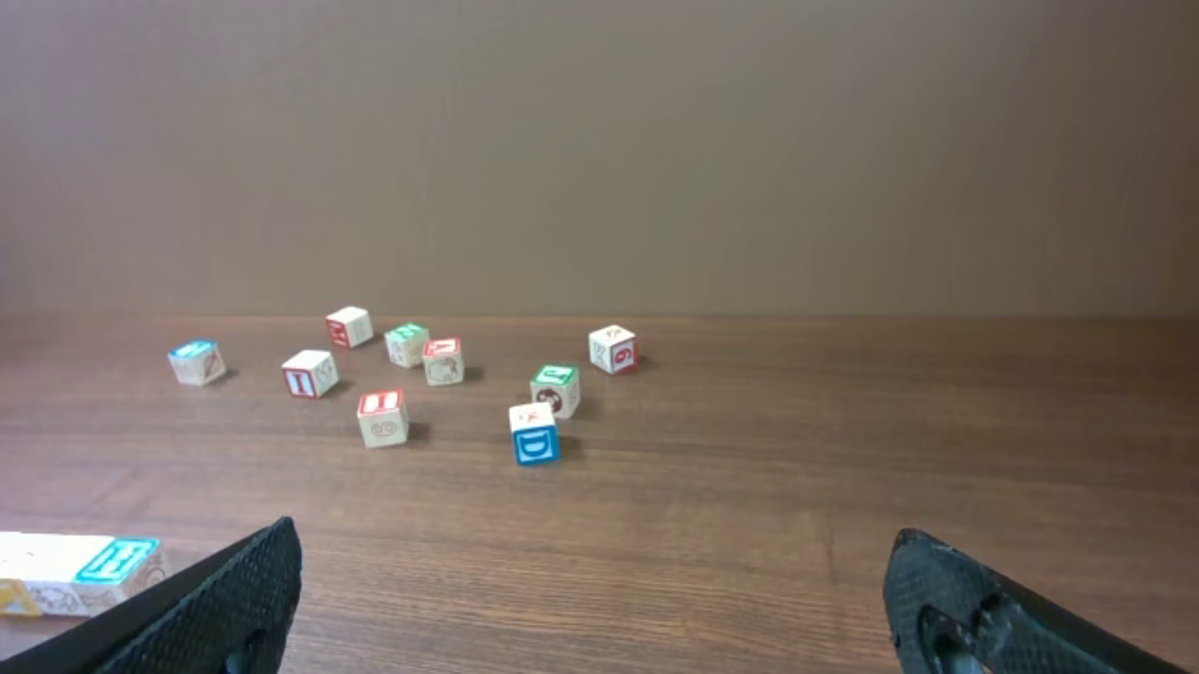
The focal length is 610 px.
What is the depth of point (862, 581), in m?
0.314
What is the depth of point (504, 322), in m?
0.646
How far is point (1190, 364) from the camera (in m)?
0.490
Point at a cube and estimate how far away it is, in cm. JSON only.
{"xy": [531, 418], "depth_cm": 41.7}
